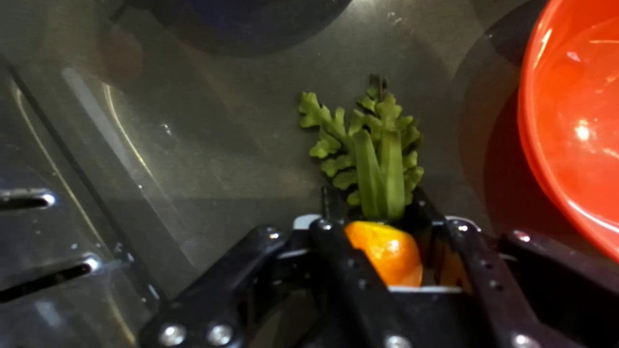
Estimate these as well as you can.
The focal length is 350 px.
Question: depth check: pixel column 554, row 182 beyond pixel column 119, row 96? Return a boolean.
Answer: false

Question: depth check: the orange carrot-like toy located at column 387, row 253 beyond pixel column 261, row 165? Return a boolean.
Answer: false

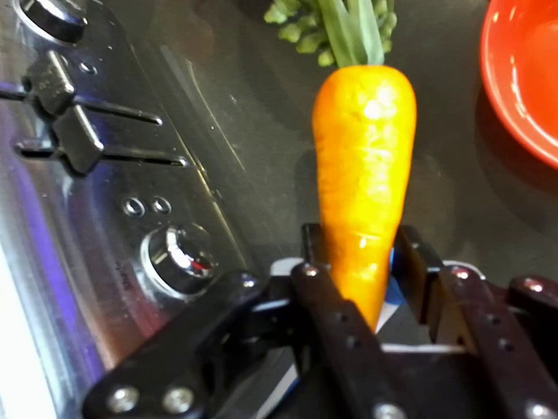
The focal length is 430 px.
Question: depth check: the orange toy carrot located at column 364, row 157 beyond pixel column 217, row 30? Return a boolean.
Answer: false

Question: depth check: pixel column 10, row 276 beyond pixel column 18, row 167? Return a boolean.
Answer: false

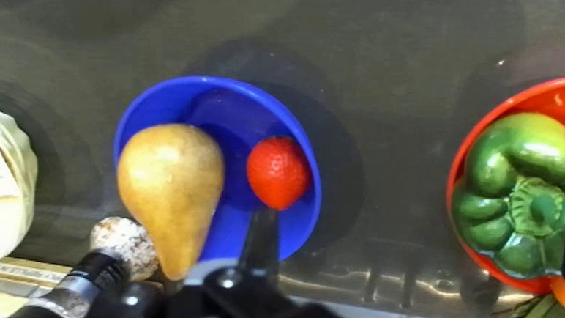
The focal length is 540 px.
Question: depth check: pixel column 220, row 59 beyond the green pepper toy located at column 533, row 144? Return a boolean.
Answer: true

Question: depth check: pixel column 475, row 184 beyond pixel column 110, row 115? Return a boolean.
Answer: false

